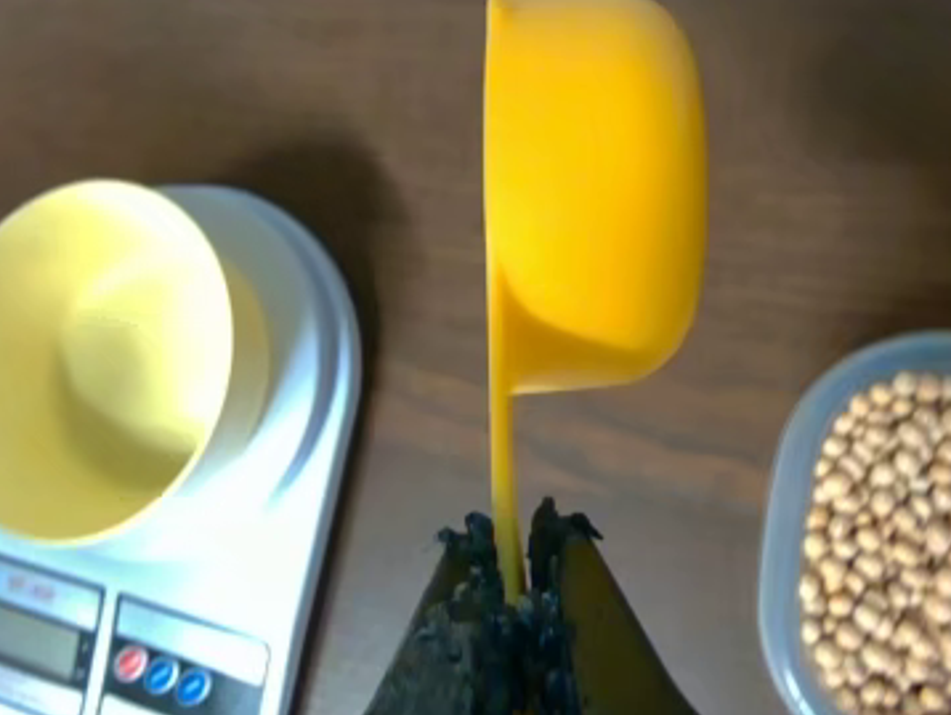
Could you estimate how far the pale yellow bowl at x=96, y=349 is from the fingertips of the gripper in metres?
0.279
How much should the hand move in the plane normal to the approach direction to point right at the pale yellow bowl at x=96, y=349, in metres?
left: 0.153, down: 0.086
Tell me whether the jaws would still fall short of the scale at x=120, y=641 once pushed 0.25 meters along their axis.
No.
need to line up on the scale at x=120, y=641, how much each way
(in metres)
left: 0.142, down: 0.183
